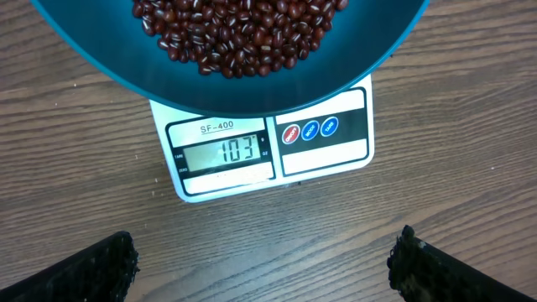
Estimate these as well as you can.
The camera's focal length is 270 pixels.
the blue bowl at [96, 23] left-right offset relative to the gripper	Left: 7.4 cm.
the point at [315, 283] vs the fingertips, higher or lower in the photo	Lower.
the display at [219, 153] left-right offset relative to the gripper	Left: 3.5 cm.
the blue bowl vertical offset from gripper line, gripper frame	Up: 7.0 cm.
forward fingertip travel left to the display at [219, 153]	10.3 cm.
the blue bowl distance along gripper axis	5.8 cm.
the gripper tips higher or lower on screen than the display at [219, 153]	Lower.
